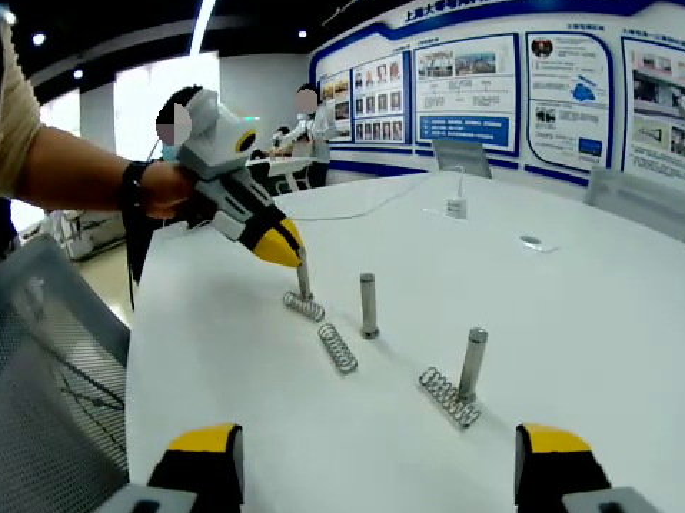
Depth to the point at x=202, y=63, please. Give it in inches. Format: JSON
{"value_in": 137.3}
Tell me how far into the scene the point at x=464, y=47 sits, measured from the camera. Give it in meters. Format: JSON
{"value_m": 2.006}
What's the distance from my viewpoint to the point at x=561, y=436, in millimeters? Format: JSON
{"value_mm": 71}
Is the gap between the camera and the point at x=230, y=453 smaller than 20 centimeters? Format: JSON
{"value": true}
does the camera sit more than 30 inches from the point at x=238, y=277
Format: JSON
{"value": false}
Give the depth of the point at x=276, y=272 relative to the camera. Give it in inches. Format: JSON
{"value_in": 15.7}
